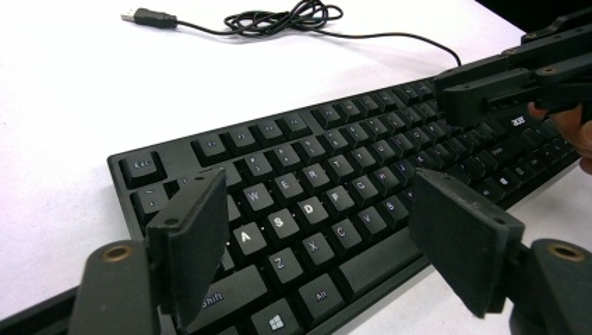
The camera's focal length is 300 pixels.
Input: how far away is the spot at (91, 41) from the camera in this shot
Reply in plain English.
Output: The z-distance from the camera to the spot at (91, 41) is 23.8cm.
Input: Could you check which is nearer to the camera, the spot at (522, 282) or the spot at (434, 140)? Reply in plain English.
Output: Between the spot at (522, 282) and the spot at (434, 140), the one more in the foreground is the spot at (522, 282).
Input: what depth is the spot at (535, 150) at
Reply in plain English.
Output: The spot at (535, 150) appears at a camera distance of 25.0cm.
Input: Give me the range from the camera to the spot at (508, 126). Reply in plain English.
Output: From the lens, the spot at (508, 126) is about 26.3cm away.
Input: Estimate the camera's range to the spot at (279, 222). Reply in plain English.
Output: From where the picture was taken, the spot at (279, 222) is about 15.4cm away.
